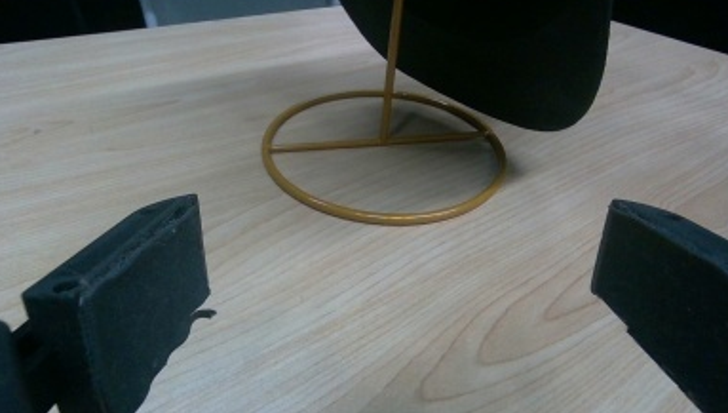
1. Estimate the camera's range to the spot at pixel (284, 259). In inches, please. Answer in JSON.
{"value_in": 8}
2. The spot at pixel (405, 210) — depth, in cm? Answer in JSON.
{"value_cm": 23}
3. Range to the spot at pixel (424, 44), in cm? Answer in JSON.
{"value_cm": 24}
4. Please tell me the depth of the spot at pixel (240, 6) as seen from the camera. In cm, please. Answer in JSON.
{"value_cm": 164}
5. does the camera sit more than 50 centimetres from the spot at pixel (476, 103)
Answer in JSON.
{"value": false}
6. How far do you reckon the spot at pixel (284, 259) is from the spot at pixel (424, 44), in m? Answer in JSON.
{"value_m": 0.15}
